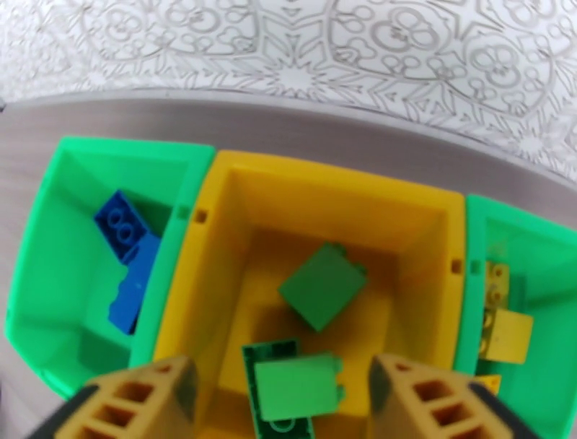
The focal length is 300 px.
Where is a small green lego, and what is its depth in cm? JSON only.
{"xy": [327, 281], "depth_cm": 15.6}
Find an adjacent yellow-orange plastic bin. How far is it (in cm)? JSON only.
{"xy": [267, 209], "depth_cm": 16.9}
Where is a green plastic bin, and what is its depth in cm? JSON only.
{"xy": [68, 273], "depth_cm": 17.0}
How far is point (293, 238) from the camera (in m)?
0.196
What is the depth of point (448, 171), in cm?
21.1
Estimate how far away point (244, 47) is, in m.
0.219
